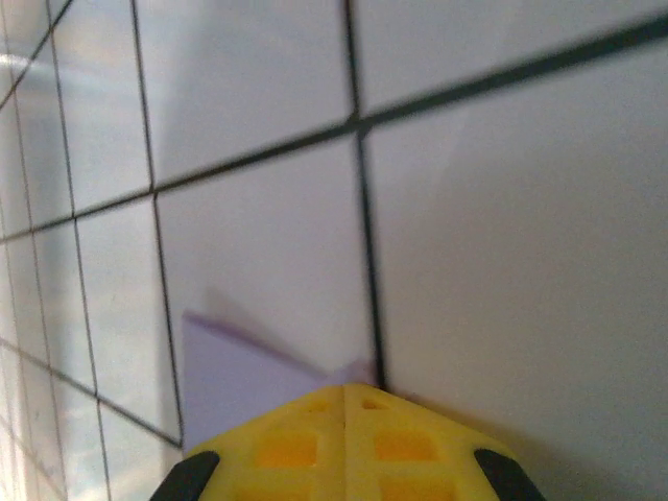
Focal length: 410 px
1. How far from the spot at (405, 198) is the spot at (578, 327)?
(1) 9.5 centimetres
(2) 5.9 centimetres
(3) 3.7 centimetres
3
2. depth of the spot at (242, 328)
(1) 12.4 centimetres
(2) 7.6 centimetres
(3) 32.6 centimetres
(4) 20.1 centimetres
1
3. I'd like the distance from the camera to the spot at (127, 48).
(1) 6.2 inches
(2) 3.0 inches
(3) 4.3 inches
1
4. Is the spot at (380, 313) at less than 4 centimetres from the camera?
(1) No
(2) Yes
1
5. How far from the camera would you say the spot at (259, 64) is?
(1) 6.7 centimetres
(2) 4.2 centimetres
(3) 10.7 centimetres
3
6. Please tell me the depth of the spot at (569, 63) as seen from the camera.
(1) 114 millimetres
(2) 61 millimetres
2
